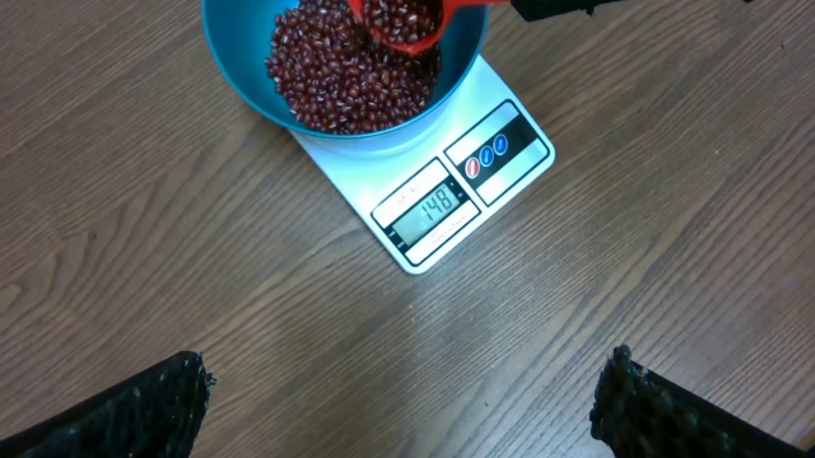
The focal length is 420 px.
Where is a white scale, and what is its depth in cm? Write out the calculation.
Position in the image: (425, 178)
Opposite edges: (353, 206), (504, 83)
Size in the image = sqrt((504 - 353)**2 + (206 - 83)**2) = 195 px
Physical size ~ 15.1 cm
Depth = focal length * physical size / size in the image = 420 * 15.1 / 195 = 32.5 cm
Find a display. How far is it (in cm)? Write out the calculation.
Position in the image: (439, 202)
Opposite edges: (401, 236), (452, 192)
Size in the image = sqrt((452 - 401)**2 + (236 - 192)**2) = 67 px
Physical size ~ 5.1 cm
Depth = focal length * physical size / size in the image = 420 * 5.1 / 67 = 32.0 cm
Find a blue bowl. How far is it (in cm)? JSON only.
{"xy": [238, 19], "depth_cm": 26.1}
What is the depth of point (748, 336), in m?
0.334
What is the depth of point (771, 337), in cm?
33.5
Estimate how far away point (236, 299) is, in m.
0.323
